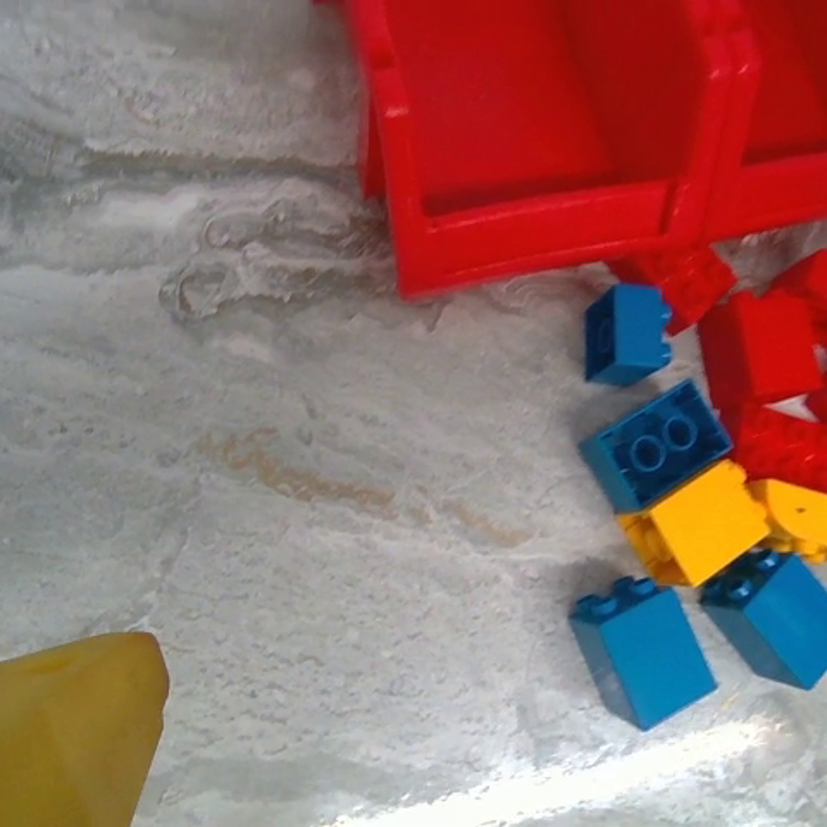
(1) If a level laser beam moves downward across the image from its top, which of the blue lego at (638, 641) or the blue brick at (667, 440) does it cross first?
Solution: the blue brick
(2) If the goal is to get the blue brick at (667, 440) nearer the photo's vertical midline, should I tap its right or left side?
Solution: right
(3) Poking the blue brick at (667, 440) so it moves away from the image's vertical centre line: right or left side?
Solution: left
